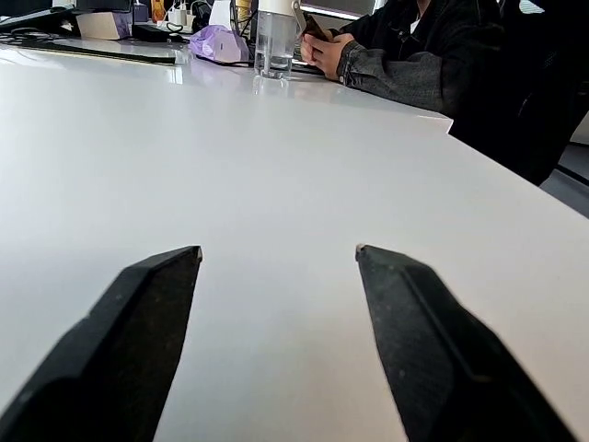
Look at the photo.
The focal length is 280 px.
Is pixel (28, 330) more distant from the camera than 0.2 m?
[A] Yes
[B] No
B
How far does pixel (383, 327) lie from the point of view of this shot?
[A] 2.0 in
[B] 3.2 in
B
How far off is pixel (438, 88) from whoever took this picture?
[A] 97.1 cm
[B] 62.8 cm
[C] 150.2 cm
B
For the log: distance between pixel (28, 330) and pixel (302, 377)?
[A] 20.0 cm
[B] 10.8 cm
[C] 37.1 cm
B
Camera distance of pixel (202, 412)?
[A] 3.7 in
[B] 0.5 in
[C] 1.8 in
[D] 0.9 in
A
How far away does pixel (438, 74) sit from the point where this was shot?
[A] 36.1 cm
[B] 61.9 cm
B
